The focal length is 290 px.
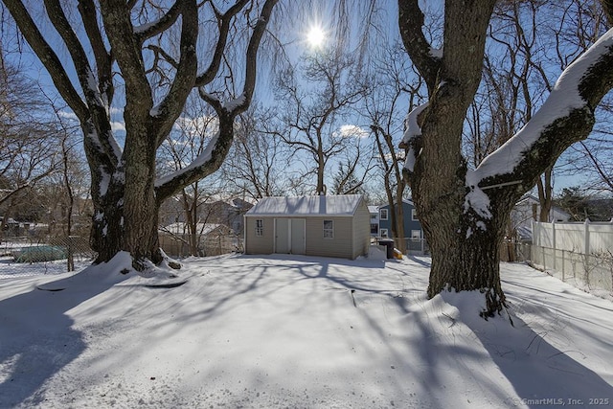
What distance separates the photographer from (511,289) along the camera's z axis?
224 inches

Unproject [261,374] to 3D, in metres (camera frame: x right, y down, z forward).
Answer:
(-0.31, 1.16, 2.02)

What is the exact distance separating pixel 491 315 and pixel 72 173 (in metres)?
17.3

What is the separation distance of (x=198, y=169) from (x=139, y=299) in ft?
8.98

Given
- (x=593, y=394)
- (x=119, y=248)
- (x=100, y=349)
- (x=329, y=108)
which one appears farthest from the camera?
(x=329, y=108)

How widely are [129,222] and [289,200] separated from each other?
9869 millimetres

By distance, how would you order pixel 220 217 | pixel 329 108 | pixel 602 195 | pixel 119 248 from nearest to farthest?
1. pixel 119 248
2. pixel 602 195
3. pixel 329 108
4. pixel 220 217

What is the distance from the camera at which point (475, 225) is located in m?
3.11

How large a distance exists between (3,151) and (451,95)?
13590 mm

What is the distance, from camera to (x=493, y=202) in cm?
311

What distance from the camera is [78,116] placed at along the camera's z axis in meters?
5.27

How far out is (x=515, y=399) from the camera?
5.90 ft

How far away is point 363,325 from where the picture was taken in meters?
2.87

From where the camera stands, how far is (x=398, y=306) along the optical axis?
10.9 feet

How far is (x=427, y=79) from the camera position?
3.68 meters

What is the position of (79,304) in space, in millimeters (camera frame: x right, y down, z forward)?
(-2521, 1108, 3279)

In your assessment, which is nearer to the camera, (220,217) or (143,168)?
(143,168)

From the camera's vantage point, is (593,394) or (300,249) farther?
(300,249)

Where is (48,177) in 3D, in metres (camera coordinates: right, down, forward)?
(-12.23, -1.27, 13.96)

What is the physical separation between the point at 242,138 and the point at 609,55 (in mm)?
14040

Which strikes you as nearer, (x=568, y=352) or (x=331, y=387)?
(x=331, y=387)

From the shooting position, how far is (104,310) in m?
3.16

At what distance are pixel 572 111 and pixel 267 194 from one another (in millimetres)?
18450
